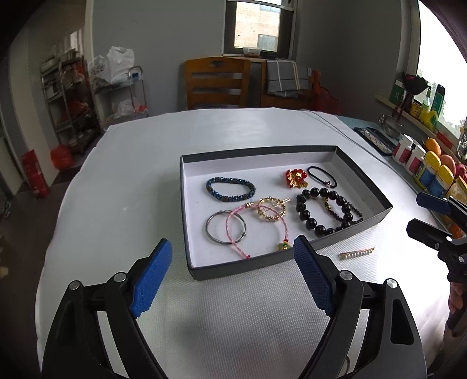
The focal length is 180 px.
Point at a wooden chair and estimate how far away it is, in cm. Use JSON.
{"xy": [217, 83], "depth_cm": 98.7}
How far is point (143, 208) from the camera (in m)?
0.229
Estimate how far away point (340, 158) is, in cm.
30.1
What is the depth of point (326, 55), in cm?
91.4
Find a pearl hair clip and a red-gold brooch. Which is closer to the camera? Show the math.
Pearl hair clip: at (356, 253), depth ≈ 18.5 cm
Red-gold brooch: at (296, 177), depth ≈ 26.5 cm
Comparison: 18.5 < 26.5
Closer: pearl hair clip
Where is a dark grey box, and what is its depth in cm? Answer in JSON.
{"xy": [362, 177], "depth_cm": 25.3}
